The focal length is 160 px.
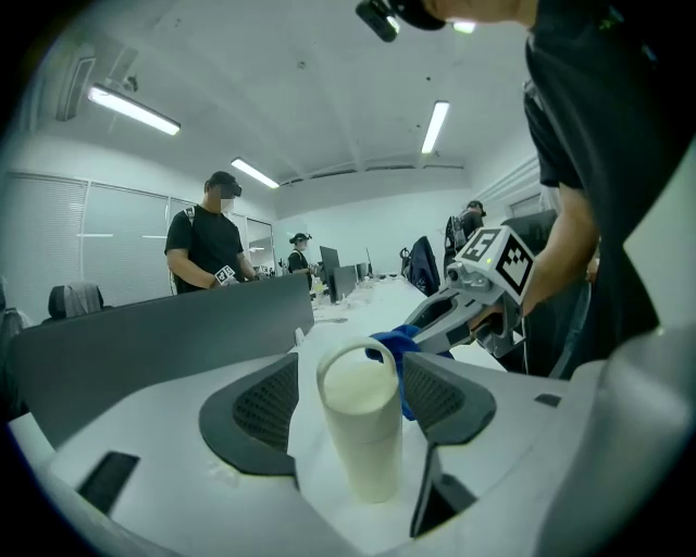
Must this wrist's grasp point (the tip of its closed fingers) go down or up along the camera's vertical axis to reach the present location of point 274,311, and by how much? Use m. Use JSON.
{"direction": "down", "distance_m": 0.049}

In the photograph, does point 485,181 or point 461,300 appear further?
point 485,181

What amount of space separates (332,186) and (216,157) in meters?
2.55

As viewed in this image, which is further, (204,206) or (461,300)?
(204,206)

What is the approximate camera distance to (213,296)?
272mm

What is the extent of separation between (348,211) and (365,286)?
8.687 ft

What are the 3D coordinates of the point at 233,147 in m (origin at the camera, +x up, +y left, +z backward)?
(2.387, 2.141, -2.130)

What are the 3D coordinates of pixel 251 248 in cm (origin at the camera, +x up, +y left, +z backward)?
(60.9, 205.5, -308.5)

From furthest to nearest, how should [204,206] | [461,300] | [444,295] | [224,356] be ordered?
[204,206] > [224,356] > [444,295] > [461,300]

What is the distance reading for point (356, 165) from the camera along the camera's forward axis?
3306 mm

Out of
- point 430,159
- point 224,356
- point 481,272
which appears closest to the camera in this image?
point 481,272

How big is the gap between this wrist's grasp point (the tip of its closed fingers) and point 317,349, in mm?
462

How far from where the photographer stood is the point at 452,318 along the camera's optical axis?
0.17 m

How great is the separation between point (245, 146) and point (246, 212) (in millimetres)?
1298

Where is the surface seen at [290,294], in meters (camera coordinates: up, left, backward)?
(-0.059, 0.211, -0.559)

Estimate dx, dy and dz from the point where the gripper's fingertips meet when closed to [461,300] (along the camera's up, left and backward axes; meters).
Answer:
(0.024, -0.135, -0.076)

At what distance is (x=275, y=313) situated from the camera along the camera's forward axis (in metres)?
0.47

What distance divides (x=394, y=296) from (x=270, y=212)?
12.697 feet

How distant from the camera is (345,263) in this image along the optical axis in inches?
149.05

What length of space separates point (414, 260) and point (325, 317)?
0.88 m

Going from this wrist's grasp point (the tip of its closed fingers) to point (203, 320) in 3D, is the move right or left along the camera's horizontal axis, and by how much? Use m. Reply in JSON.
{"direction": "left", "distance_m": 0.285}

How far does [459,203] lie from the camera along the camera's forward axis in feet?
10.66

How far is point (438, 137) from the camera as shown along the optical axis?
2.34 metres

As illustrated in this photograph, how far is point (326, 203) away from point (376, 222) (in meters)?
1.29

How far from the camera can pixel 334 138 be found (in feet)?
8.25

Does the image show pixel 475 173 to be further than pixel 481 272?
Yes

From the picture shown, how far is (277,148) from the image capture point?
2.38 m
